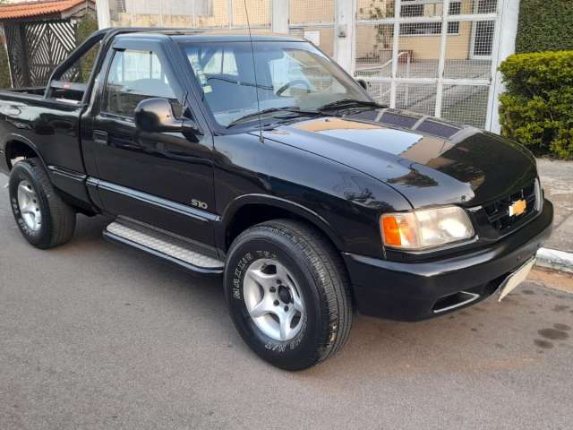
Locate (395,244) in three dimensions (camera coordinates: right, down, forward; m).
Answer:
(0.53, 0.14, 2.73)

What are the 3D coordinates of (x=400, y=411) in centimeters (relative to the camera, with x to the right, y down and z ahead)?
(58, 100, 286)

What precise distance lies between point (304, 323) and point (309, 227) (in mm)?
519

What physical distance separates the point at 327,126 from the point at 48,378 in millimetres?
2191

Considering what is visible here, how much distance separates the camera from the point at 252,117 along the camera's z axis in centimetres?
359

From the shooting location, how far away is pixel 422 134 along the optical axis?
351 centimetres

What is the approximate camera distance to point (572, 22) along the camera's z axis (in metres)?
7.25

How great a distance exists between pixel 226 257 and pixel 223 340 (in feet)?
1.94

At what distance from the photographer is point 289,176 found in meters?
3.01

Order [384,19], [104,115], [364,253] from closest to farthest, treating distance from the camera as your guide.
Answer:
[364,253] < [104,115] < [384,19]

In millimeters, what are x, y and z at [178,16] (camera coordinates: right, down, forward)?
(-2286, -4202, 11945)

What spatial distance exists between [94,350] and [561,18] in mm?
6975

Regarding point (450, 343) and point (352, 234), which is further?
point (450, 343)

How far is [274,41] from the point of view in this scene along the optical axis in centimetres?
423

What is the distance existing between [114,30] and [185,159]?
157 centimetres

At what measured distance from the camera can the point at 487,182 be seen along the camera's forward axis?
3.00 metres

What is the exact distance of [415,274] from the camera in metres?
2.69

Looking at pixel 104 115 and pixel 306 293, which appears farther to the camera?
pixel 104 115

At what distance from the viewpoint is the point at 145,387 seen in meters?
3.08

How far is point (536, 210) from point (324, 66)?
78.1 inches

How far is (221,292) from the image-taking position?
14.1 feet

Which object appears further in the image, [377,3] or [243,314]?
[377,3]

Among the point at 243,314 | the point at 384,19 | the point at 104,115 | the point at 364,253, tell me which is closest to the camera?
the point at 364,253
